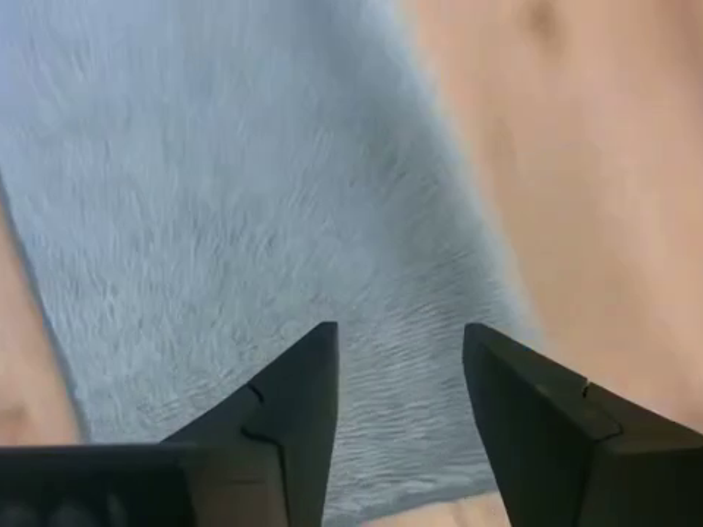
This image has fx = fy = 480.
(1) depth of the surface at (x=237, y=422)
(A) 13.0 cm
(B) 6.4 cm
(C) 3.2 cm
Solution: (B) 6.4 cm
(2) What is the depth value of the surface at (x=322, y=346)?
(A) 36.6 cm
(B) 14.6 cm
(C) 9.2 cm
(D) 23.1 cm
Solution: (C) 9.2 cm
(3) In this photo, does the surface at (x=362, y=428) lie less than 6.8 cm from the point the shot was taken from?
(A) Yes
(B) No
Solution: (B) No
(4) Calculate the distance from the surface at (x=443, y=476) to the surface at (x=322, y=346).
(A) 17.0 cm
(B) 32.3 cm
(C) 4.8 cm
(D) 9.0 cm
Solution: (D) 9.0 cm
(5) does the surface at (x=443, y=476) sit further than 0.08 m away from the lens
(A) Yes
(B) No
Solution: (A) Yes
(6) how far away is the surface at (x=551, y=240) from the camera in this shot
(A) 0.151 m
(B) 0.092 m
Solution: (A) 0.151 m
